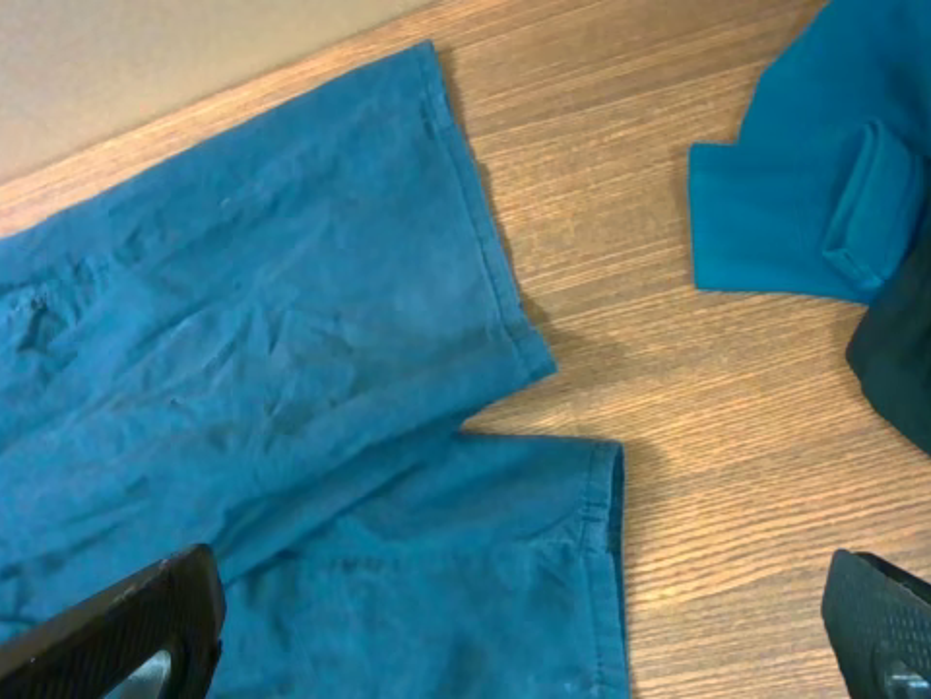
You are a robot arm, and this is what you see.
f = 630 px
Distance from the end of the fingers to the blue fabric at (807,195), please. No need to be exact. 269 mm
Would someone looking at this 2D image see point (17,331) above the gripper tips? yes
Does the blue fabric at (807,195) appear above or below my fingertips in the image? above
